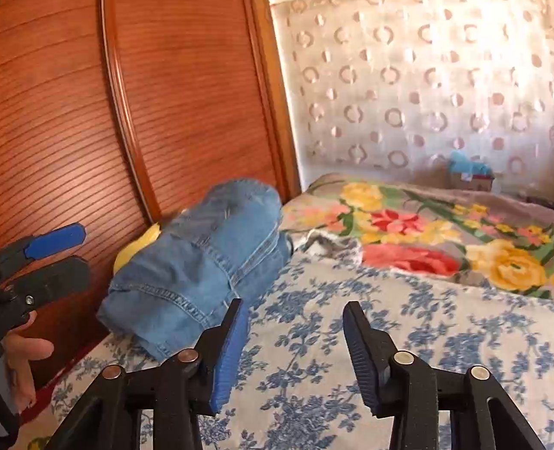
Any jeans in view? Yep
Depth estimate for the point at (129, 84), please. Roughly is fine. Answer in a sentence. It's about 0.67 m away.
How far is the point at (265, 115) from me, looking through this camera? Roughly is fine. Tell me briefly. Looks like 1.19 m.
